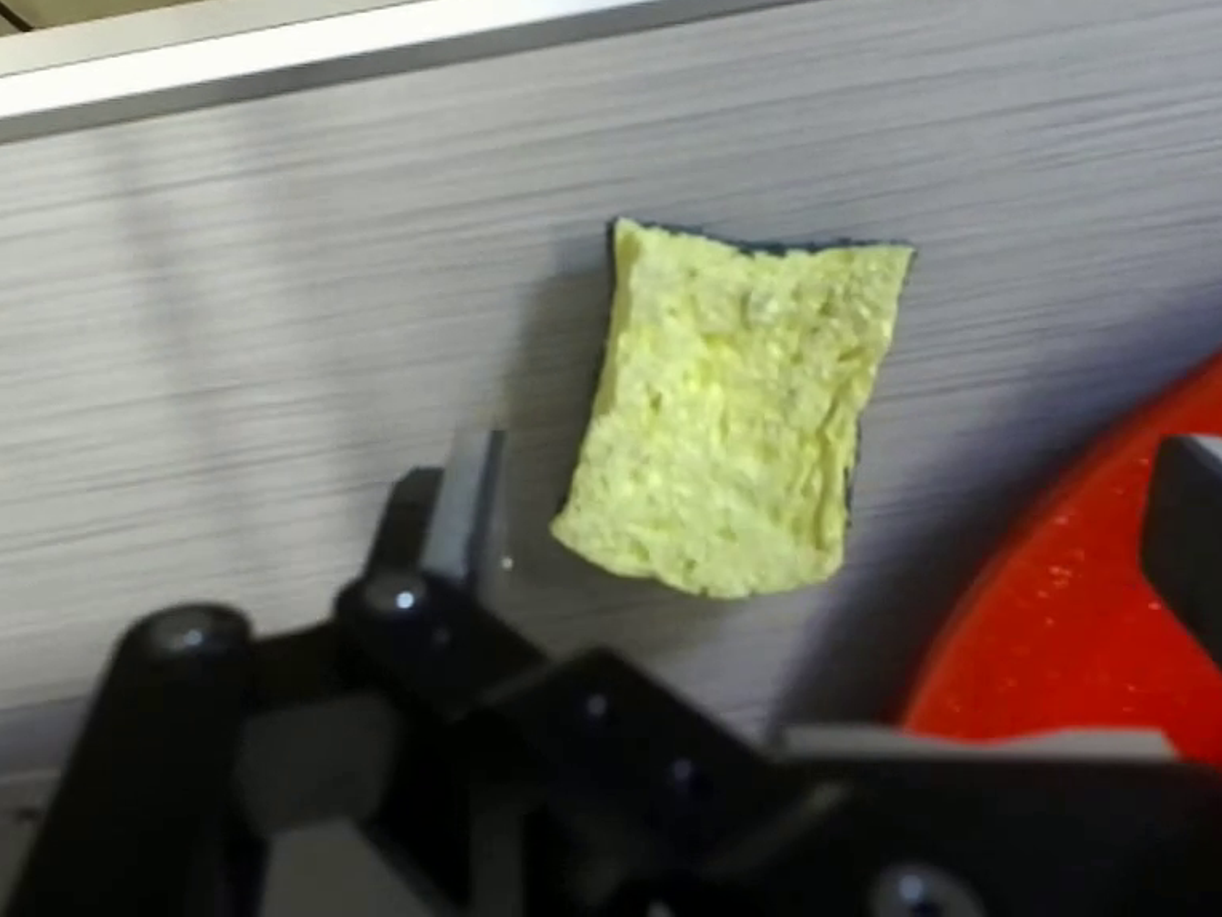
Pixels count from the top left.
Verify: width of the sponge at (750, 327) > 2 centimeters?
yep
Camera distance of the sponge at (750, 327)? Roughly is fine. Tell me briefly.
Looking through the camera, the sponge at (750, 327) is about 21 centimeters away.
